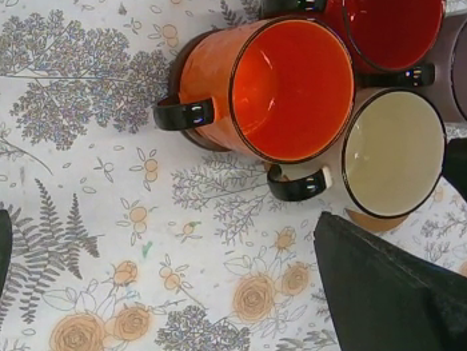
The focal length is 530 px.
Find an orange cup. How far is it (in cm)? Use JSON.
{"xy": [266, 86], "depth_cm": 38.7}
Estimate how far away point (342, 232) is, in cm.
12.8
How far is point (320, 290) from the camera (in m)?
0.456
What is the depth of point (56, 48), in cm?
34.3
